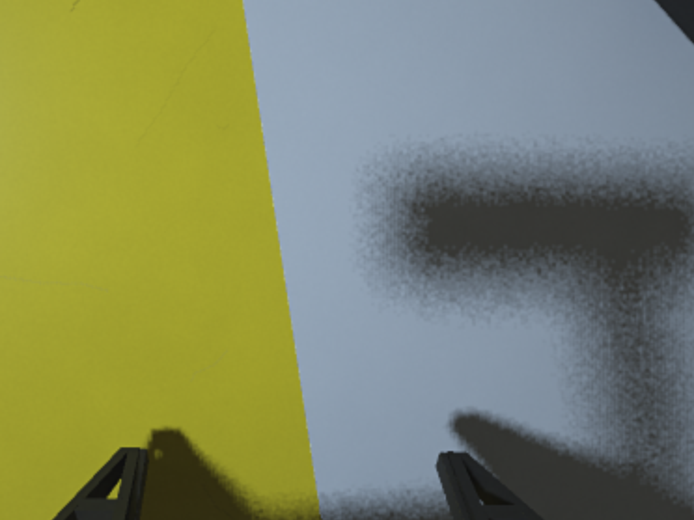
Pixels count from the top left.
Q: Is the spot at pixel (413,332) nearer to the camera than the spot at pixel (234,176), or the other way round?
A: the spot at pixel (234,176)
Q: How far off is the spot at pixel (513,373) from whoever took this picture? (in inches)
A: 5.7 inches
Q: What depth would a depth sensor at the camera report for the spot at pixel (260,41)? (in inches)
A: 4.2 inches
